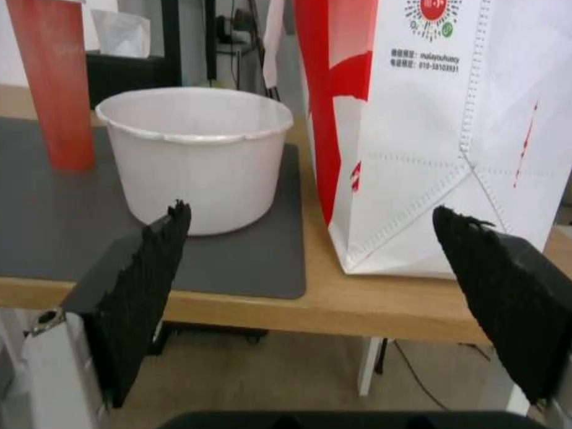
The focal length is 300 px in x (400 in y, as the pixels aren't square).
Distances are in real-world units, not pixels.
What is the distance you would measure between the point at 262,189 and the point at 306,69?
11.4 centimetres

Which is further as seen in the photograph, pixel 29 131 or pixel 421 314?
pixel 29 131

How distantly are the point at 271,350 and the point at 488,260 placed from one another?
3.995 feet

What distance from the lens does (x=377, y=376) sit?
4.033 ft

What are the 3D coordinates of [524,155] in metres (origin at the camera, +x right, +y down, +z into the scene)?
(0.210, -0.039, 0.259)

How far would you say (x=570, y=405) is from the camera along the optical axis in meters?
0.071

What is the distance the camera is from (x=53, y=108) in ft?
1.356

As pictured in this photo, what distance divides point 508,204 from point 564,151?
0.183 ft

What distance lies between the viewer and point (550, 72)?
241mm

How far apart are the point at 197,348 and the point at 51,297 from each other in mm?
994

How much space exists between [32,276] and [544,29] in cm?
47.0

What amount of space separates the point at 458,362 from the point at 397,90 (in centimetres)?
145.4

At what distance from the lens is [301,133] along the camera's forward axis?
0.683 meters

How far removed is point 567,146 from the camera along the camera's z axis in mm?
258

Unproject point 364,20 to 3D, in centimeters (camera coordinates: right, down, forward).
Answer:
(6.7, -12.4, 25.3)

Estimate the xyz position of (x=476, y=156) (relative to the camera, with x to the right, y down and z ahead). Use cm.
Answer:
(16.9, -3.8, 26.2)

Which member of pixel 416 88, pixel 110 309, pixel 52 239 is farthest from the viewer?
pixel 52 239

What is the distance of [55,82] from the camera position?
15.87 inches

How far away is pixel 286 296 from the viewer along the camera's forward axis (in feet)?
0.911

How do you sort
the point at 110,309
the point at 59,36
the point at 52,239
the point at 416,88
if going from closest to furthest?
the point at 110,309 → the point at 416,88 → the point at 52,239 → the point at 59,36

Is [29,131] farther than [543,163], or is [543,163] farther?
[29,131]

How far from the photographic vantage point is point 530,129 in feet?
0.831

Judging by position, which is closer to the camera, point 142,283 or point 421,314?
point 142,283
